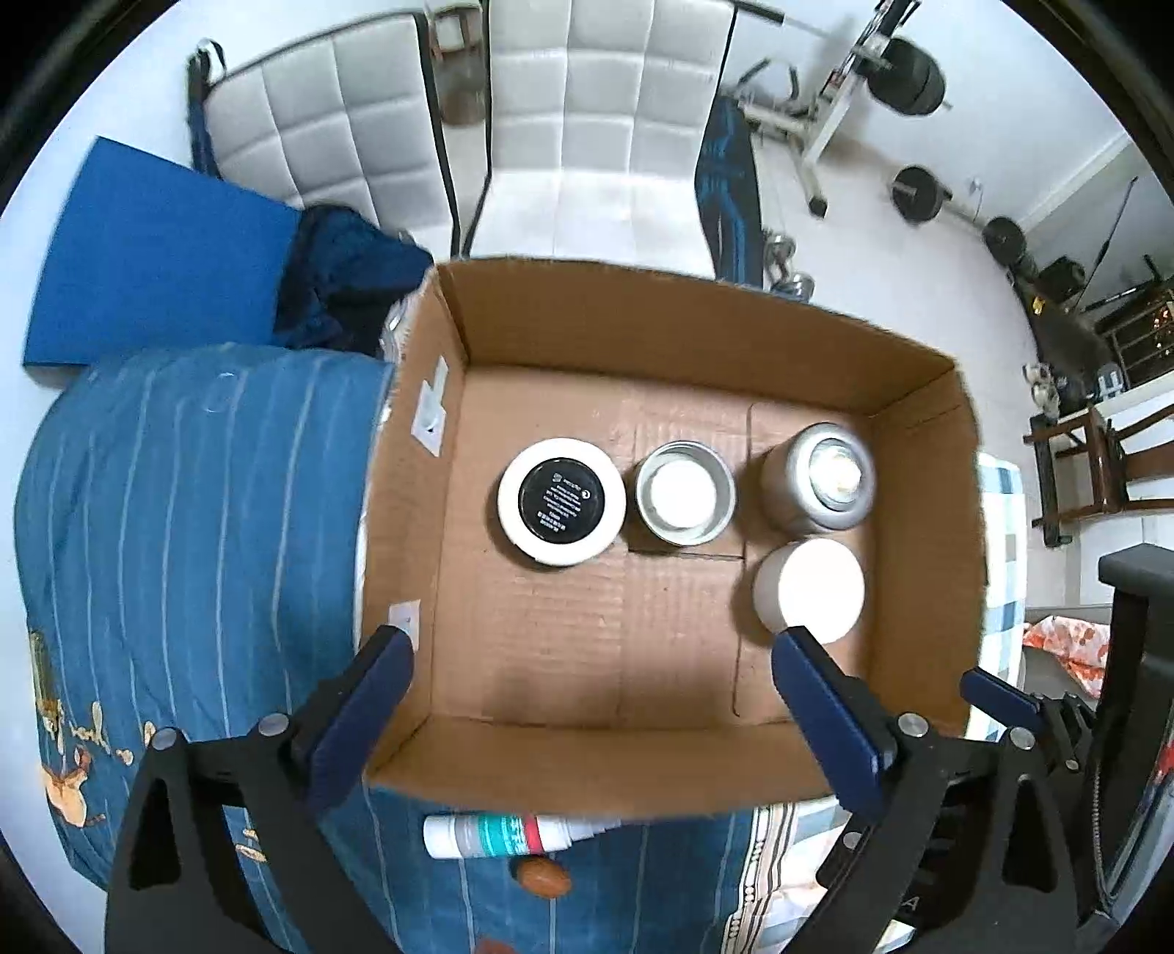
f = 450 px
[request] Where would the white-lidded jar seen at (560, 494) be in the camera's coordinate system (x right, y up, z backward)? Give x, y, z in cm.
[reply] (-1.6, 0.1, -24.9)
